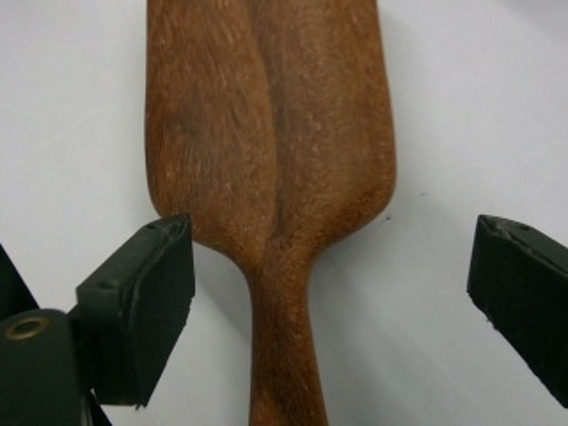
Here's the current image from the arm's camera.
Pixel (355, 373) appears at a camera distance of 13.2 cm.
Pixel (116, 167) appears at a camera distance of 16.4 cm.
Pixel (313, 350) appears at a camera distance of 11.2 cm.
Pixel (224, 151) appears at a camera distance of 11.7 cm.
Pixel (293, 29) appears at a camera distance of 12.4 cm.
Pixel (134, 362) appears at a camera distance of 6.5 cm.
